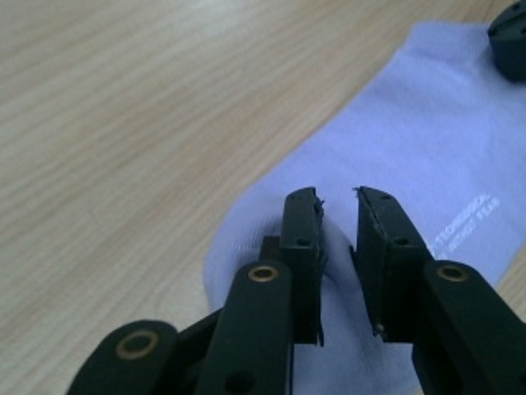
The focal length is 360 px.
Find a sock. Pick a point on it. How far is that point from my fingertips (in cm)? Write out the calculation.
Where the fingertips would meet: at (331, 221), depth ≈ 11.4 cm
Sock: at (479, 145), depth ≈ 13.2 cm
Ahead = object depth − fingertip depth = 13.2 − 11.4 = 1.8 cm
Right of the fingertips ≈ 5.7 cm
Down from the fingertips ≈ -2.7 cm
Straight-line distance = √(ahead² + right² + down²) = √(1.8² + 5.7² + (-2.7)²) = 6.6 cm
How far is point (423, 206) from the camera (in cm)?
11.7
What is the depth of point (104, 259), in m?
0.119
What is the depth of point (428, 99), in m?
0.140
